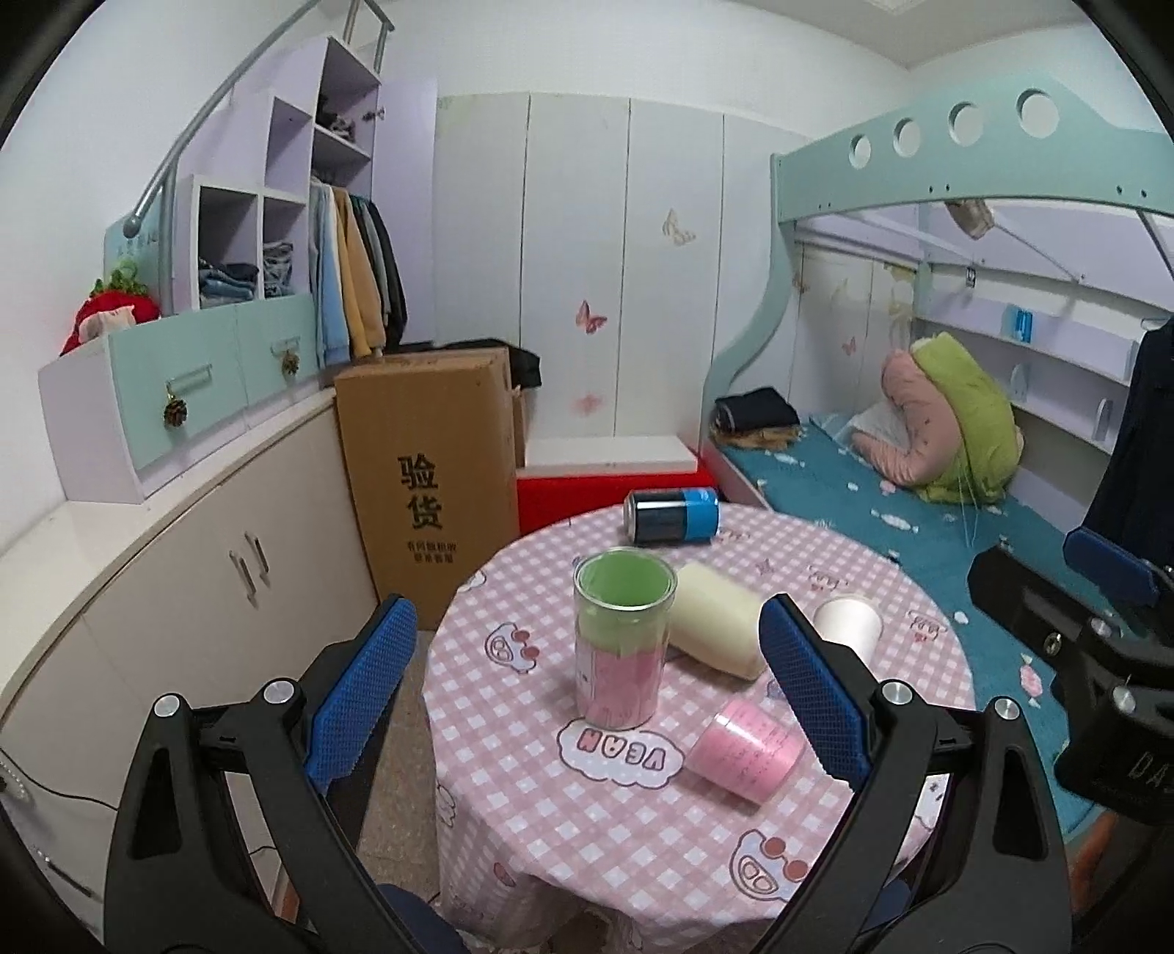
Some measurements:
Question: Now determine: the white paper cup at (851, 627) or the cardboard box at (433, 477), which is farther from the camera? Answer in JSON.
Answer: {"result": "cardboard box"}

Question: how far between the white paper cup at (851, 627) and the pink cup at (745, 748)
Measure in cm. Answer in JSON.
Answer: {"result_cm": 15.6}

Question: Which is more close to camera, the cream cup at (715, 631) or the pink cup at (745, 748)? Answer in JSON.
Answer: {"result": "pink cup"}

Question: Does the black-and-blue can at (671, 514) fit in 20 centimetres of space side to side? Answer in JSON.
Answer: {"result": true}

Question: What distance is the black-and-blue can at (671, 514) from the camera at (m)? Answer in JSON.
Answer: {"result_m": 0.544}

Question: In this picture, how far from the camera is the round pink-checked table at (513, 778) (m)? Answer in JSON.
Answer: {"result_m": 0.270}

